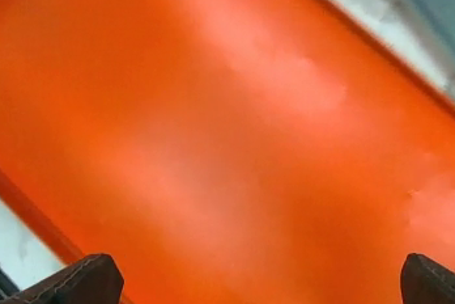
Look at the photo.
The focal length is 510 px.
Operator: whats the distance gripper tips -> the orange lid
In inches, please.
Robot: Roughly 6.4 inches.
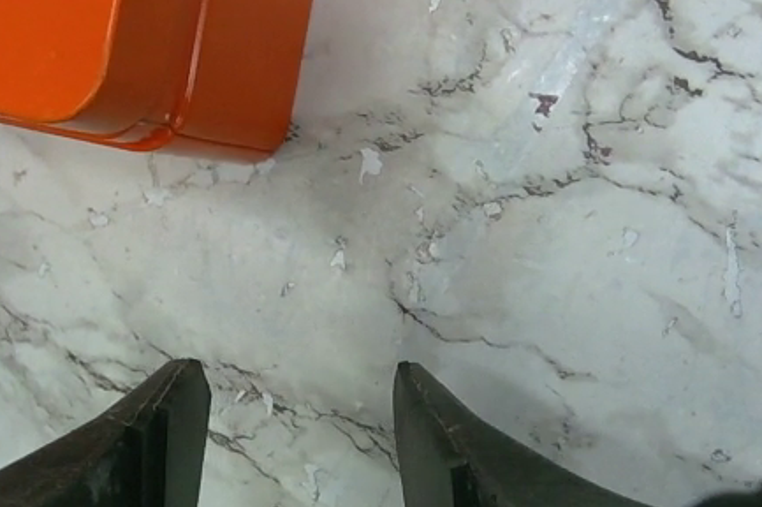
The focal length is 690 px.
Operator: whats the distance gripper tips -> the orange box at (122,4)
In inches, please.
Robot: Roughly 3.2 inches.
